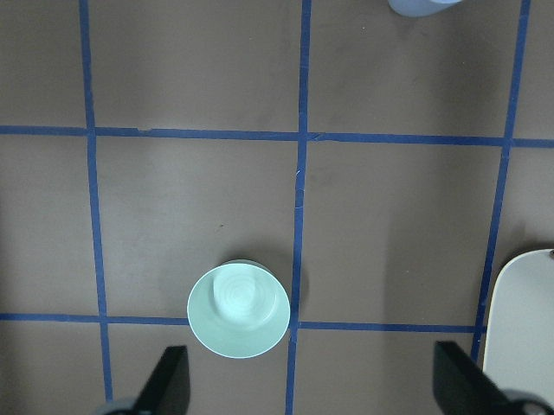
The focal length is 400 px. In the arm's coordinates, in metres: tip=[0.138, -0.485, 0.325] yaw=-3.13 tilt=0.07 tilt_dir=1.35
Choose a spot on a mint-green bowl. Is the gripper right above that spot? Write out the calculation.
Mint-green bowl: at (237, 306)
Where the gripper would land: (293, 212)
Gap right in the picture ≈ -0.072 m
Gap up in the picture ≈ -0.122 m
Picture right, in the arm's axes = (cos(yaw), sin(yaw)) = (cos(-3.13), sin(-3.13)) = (-1.000, -0.012)
Picture up, in the arm's axes = (-sin(yaw), cos(yaw)) = (0.012, -1.000)
Move = gap right * picture right + gap up * picture up = -0.072 * (-1.000, -0.012) + (-0.122) * (0.012, -1.000) = (0.071, 0.123) m
Goal = tip + move = (0.138, -0.485) + (0.071, 0.123) = (0.209, -0.362) m
Distance to move = sqrt(0.071^2 + 0.123^2) = 0.142 m
Lined up (within 0.02 m)? 0.142 >= 0.02, so no
